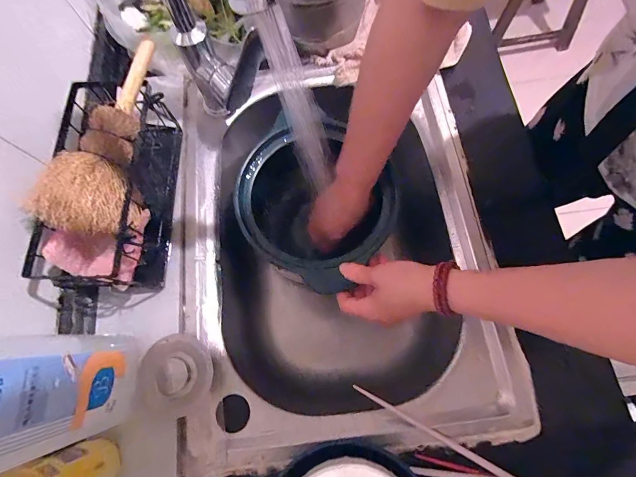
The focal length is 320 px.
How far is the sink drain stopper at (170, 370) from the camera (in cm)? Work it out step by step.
Edge pixels: (176, 333), (176, 417)
Physical size ~ 9.8 cm
Size in the image = 417 - 333 = 84 px
Depth = focal length * physical size / size in the image = 320 * 9.8 / 84 = 37.3 cm
